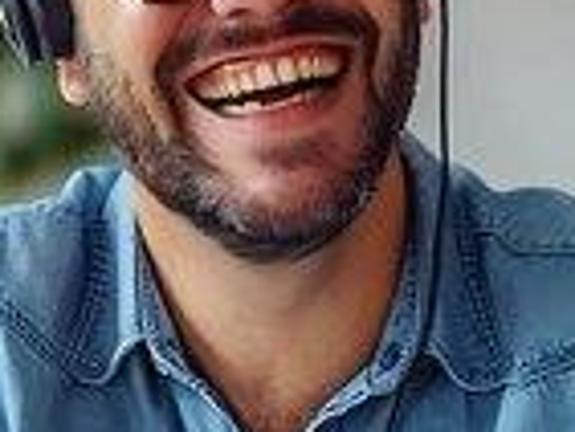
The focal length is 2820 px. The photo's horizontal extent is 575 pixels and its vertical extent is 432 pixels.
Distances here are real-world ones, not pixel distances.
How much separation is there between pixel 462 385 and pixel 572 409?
0.06m

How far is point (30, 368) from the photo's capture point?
1.43 meters

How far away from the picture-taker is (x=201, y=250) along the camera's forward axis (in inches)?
55.5

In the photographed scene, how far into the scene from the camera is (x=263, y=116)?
129cm

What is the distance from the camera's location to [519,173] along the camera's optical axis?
3.41 m

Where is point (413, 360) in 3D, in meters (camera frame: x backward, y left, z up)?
(-1.41, -0.06, -0.07)

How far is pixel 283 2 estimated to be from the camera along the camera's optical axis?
1.28 meters

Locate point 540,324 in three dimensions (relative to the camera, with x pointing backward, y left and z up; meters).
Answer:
(-1.42, -0.13, -0.05)

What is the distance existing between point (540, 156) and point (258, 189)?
2113 millimetres

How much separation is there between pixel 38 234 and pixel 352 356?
0.61 feet

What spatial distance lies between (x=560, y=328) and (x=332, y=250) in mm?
120

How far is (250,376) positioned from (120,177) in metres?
0.17

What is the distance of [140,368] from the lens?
1.44 metres

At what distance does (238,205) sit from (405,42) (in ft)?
0.36

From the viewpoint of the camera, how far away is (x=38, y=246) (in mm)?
1487

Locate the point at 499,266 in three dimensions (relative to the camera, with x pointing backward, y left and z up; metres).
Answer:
(-1.46, -0.11, -0.03)

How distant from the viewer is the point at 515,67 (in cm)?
337

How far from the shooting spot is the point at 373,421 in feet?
4.64
